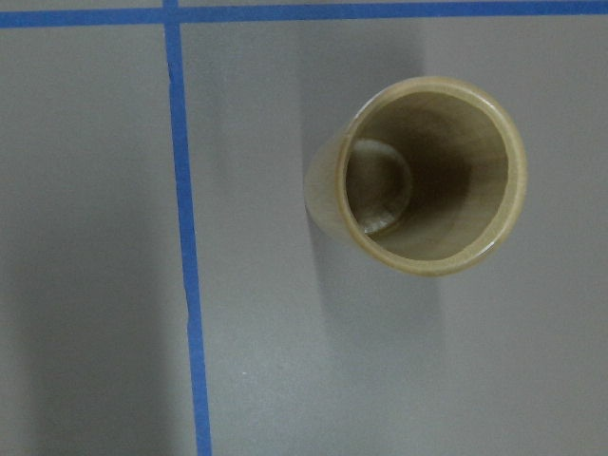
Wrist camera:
(1) Would you mind estimating how wide the tan cup is? Tell me briefly.
Solution: 8.3 cm or so.
(2) What's the depth of the tan cup in this frame? Answer in a sentence.
Solution: The depth is 28.0 cm.
